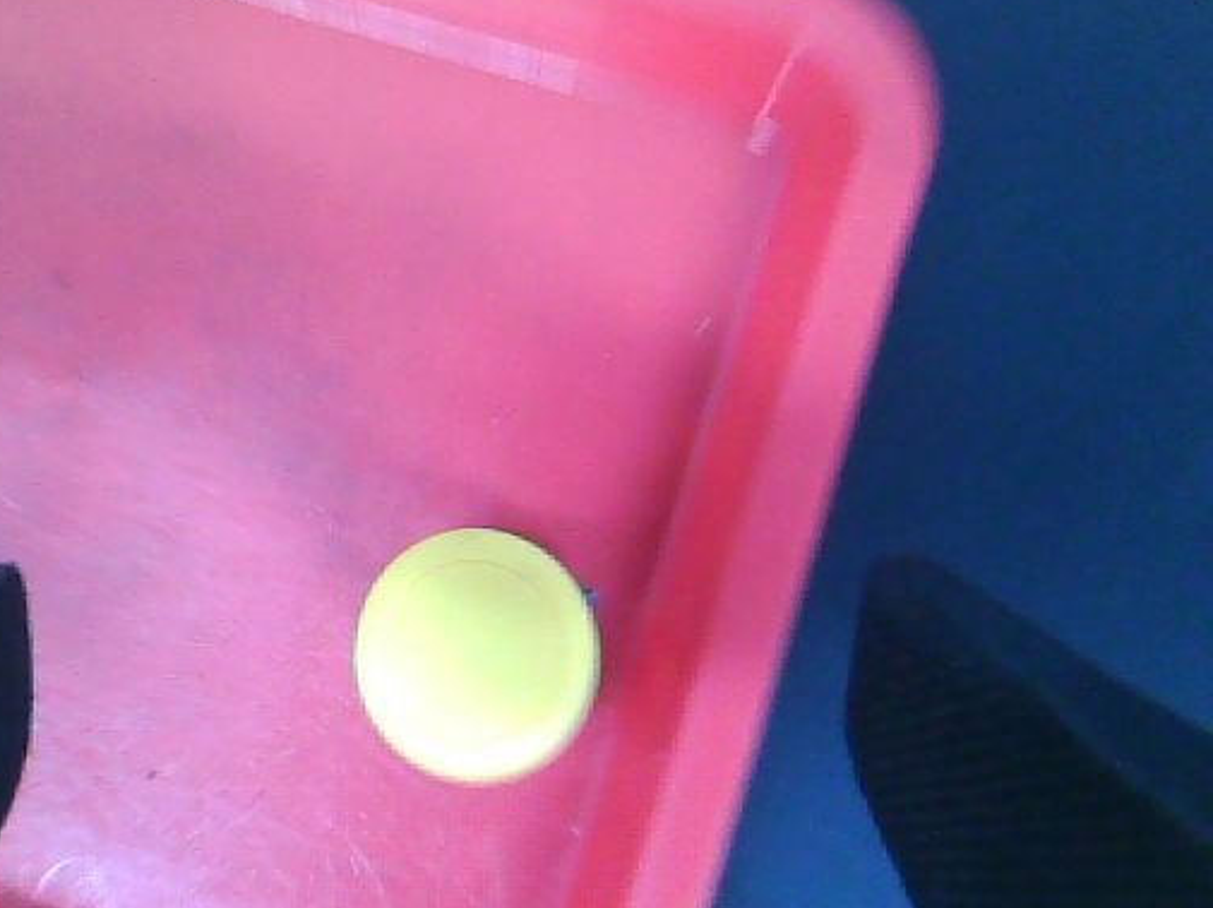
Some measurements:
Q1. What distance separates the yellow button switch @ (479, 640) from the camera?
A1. Roughly 196mm.

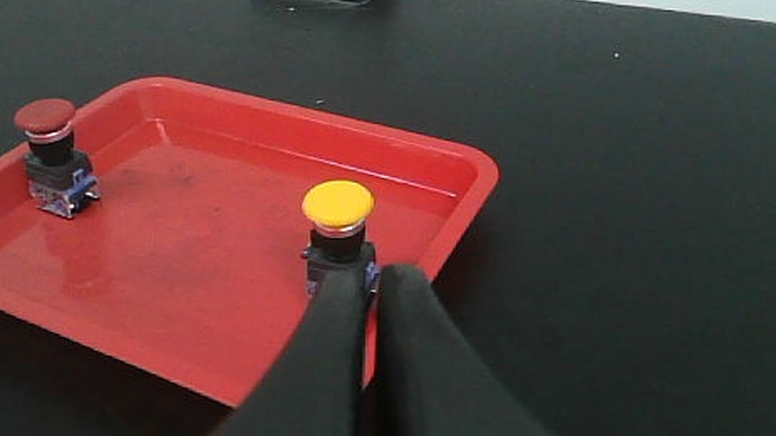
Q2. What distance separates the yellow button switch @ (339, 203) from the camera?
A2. Roughly 453mm.

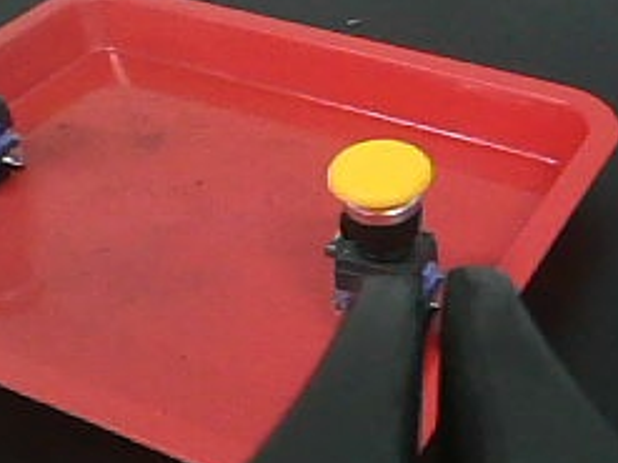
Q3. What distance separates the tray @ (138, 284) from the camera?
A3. Roughly 520mm.

